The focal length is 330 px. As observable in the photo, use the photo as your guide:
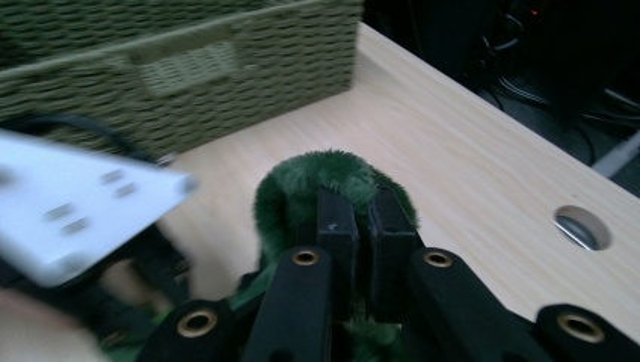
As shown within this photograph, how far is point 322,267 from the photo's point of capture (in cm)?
6.8

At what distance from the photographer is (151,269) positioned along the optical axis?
0.591 ft

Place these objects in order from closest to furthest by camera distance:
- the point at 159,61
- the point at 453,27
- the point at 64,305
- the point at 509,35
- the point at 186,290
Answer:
the point at 64,305 → the point at 186,290 → the point at 159,61 → the point at 453,27 → the point at 509,35

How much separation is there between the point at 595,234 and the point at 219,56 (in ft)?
1.289

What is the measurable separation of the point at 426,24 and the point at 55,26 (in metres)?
1.320

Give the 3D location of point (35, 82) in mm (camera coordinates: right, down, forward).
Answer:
(-203, -70, 232)

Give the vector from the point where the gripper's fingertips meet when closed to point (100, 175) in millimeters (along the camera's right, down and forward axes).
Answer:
(-98, -9, 21)

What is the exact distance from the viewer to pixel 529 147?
14.80 inches

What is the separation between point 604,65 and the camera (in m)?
1.104

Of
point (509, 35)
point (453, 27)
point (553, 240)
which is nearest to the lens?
point (553, 240)

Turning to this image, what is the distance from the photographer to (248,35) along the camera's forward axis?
30.1 cm

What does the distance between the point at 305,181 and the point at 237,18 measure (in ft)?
0.751

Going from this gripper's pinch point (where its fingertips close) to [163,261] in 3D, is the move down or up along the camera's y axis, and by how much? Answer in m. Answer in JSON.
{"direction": "down", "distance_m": 0.040}

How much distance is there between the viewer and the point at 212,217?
0.972ft

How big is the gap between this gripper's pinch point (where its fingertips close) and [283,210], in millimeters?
30

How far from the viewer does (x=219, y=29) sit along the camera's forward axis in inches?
11.14

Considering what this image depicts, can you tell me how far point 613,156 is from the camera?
1.291 meters

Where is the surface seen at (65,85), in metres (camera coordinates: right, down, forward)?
(-0.190, -0.072, 0.243)

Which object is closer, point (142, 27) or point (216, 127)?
point (216, 127)

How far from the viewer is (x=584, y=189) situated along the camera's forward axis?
33.9 centimetres

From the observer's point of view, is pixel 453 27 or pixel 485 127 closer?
pixel 485 127

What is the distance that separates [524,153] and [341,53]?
0.778 ft

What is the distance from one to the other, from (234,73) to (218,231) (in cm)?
15.2

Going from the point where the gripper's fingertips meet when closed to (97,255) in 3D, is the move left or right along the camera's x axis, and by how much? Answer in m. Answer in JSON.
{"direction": "left", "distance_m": 0.096}

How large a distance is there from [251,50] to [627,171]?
1.620m

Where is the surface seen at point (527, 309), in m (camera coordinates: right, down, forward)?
(0.164, 0.102, 0.257)

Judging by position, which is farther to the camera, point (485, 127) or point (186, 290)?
point (485, 127)
